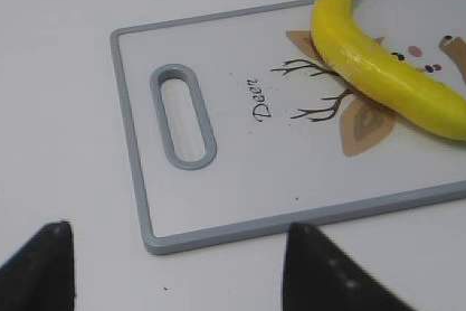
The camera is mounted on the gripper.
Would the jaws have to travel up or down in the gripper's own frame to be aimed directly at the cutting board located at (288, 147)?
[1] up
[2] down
[2] down
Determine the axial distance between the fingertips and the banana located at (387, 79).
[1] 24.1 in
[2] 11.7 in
[2] 11.7 in
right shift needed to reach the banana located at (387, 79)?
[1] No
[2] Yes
[2] Yes
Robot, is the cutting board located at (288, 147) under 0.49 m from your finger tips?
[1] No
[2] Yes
[2] Yes
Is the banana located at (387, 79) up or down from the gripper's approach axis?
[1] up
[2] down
[2] down
